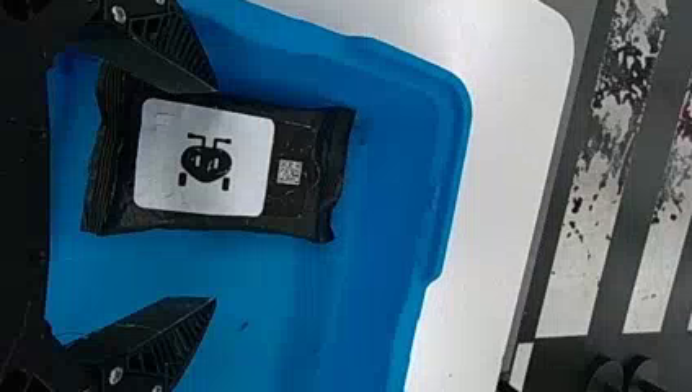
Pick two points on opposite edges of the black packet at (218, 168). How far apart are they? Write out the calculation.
Physical span ≈ 13.7 cm
Opposite edges: (95, 148), (342, 188)
Span in the image = sqrt((342 - 95)^2 + (188 - 148)^2) = 250 px
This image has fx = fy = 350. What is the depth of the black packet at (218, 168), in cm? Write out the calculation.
Depth = focal length * physical span / span in the image = 350 * 13.7 / 250 = 19.2 cm
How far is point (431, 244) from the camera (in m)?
0.211
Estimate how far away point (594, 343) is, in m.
1.826
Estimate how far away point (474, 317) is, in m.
0.334
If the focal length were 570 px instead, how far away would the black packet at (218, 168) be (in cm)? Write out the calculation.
Depth = focal length * physical span / span in the image = 570 * 13.7 / 250 = 31.2 cm
